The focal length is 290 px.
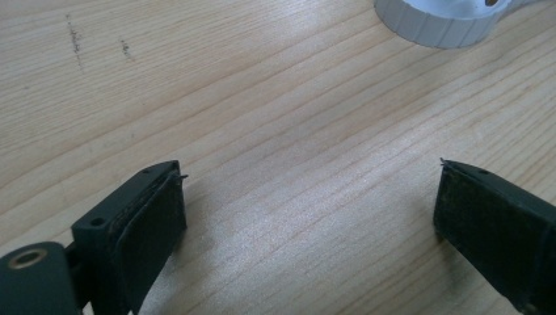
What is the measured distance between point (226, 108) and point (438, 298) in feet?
0.332

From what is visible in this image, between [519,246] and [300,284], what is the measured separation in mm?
58

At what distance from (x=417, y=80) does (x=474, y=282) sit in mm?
81

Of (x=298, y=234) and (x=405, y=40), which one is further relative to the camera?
(x=405, y=40)

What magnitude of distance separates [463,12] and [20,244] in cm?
19.1

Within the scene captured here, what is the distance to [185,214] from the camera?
9.8 cm

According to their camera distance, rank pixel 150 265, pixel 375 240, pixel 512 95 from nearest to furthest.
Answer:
pixel 150 265, pixel 375 240, pixel 512 95

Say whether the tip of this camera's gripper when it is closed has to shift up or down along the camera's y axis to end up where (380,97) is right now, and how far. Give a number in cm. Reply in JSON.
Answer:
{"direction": "up", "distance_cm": 3.3}

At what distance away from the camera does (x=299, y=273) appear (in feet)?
0.300

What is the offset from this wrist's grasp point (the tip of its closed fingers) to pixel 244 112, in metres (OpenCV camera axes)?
(-0.023, -0.026, 0.004)

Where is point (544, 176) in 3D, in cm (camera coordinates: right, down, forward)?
(9.8, 0.7, 10.4)

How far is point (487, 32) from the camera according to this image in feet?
0.426

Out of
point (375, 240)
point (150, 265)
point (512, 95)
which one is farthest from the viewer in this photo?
point (512, 95)

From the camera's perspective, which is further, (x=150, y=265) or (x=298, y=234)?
(x=298, y=234)

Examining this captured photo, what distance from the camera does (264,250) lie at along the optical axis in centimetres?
9.5

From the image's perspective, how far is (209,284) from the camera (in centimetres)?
9.0

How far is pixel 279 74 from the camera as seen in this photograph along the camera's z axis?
12.6 cm

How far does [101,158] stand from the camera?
0.110m

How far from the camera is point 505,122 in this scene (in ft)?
0.374

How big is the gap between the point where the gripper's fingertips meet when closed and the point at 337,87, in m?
0.042

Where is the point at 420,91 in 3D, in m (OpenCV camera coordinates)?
(0.061, -0.028, 0.121)

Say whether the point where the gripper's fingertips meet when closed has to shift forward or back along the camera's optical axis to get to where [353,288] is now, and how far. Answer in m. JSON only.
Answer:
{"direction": "back", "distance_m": 0.024}

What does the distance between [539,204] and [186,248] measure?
0.316 feet

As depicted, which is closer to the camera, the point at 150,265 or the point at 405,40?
the point at 150,265

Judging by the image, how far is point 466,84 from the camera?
0.122 meters

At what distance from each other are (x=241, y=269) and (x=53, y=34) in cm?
14.5

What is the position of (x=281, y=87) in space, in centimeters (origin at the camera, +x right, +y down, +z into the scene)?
(0.1, -3.0, 12.3)
